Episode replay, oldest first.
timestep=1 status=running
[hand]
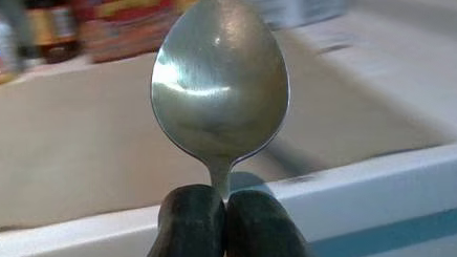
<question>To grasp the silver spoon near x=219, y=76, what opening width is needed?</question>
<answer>4.6 cm wide.</answer>
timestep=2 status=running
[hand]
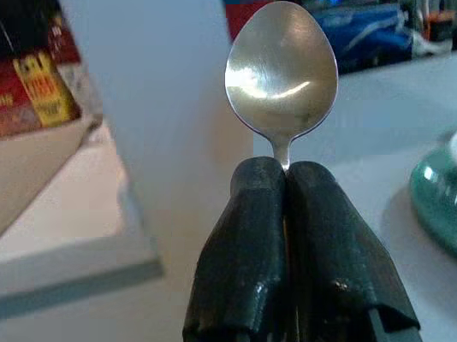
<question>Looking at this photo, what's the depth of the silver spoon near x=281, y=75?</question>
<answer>Roughly 13.1 cm.</answer>
